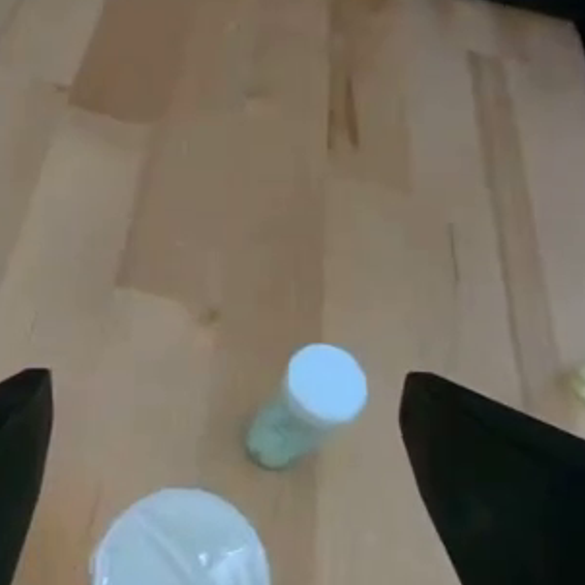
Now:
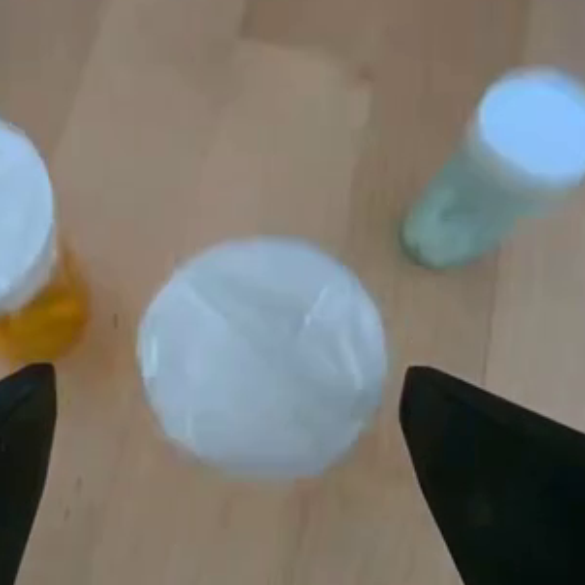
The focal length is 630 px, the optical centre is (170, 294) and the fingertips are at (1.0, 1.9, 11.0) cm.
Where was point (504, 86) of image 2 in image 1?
[305, 352]
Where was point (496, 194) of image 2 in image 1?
[305, 425]
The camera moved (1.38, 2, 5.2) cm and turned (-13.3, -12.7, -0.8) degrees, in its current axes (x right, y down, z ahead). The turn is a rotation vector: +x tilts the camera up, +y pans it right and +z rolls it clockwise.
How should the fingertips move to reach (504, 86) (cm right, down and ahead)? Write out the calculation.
Match in image 1: (305, 352)
Lens distortion: small
With the camera's turn undone = (305, 352) rotated by (13.3, 12.7, 0.8) degrees = (463, 206)
Parallax in y = 206 - 86 = 120 px
Pixels from centre = 206 - 294 = -88 px
Depth = (focal length * move down - pixels from centre * move ahead) / parallax = (630 * 2 - (-88) * 5.2) / 120 = (1260 - (-457.6)) / 120 = 1717.6 / 120 = 14.3 cm
Right of the camera = (x - centre x) * depth / focal length = (504 - 170) * 14.3 / 630 = 7.6 cm
Down from the camera = (y - centre y) * depth / focal length = (86 - 294) * 14.3 / 630 = -4.7 cm
Offset = (right, down, depth) - fingertips = (7.6, -4.7, 14.3) - (1.0, 1.9, 11.0) = (6.6, -6.6, 3.3) cm
Would closing now pinch that exact spot? no
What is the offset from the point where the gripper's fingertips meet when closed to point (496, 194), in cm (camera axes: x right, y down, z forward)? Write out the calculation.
Match in image 1: (305, 425)
Lens distortion: small
With the camera's turn undone = (305, 425) rotated by (13.3, 12.7, 0.8) degrees = (456, 283)
Parallax in y = 283 - 194 = 89 px
Pixels from centre = 283 - 294 = -11 px
Depth = (focal length * move down - pixels from centre * move ahead) / parallax = (630 * 2 - (-11) * 5.2) / 89 = (1260 - (-57.2)) / 89 = 1317.2 / 89 = 14.8 cm
Right of the camera = (x - centre x) * depth / focal length = (496 - 170) * 14.8 / 630 = 7.7 cm
Down from the camera = (y - centre y) * depth / focal length = (194 - 294) * 14.8 / 630 = -2.3 cm
Offset = (right, down, depth) - fingertips = (7.7, -2.3, 14.8) - (1.0, 1.9, 11.0) = (6.7, -4.2, 3.8) cm
Would closing now pinch that exact spot? no
